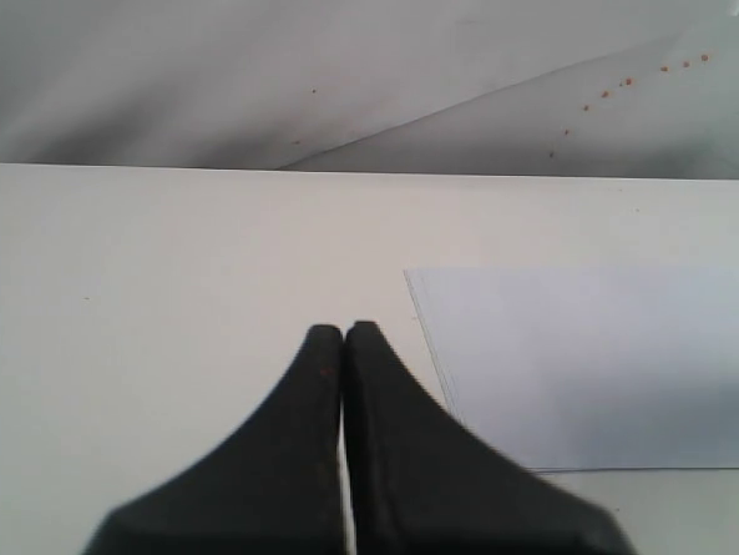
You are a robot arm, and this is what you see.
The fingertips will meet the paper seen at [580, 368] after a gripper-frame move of 7 inches right, 7 inches down and 11 inches forward.
